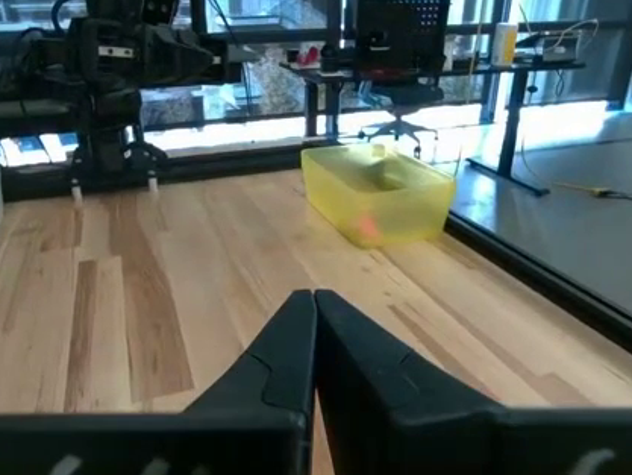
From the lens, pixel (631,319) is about 41.1 cm away.
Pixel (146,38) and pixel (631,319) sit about 51.9 cm from each other.
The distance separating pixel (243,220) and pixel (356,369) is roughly 55.5 cm.
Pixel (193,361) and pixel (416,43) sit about 240.9 cm from each other.
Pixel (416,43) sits 245.6 cm from the camera.
